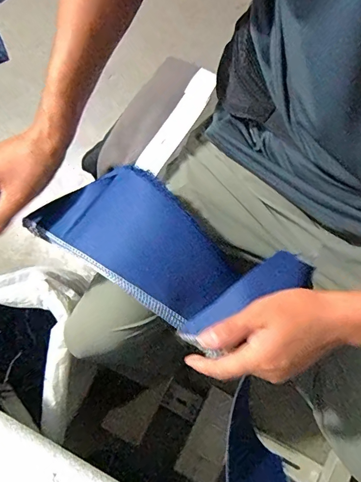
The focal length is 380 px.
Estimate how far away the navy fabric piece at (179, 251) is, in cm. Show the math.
Edge pixels: (24, 218), (310, 284)
Actual size ≈ 34.8 cm
Size in pixels = √((310 − 24)² + (284 − 218)²) = 294 px
Distance from the camera = focal length × actual size / size in pixels = 380 × 34.8 / 294 = 45.0 cm
